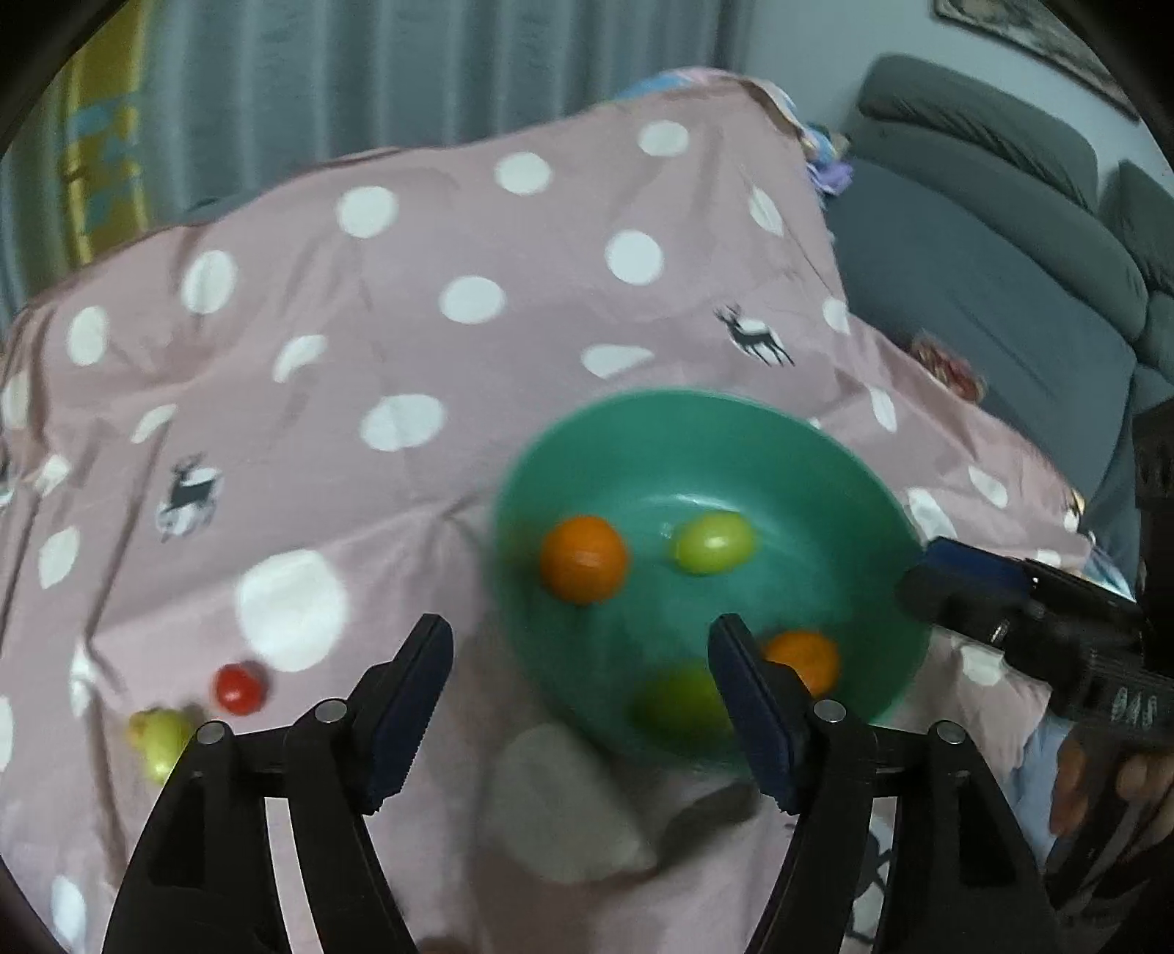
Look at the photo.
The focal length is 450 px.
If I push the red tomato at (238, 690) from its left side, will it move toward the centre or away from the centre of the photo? Toward the centre.
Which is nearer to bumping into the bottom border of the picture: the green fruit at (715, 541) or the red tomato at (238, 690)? The red tomato.
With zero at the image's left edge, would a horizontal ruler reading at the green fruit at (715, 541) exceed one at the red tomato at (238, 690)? Yes.
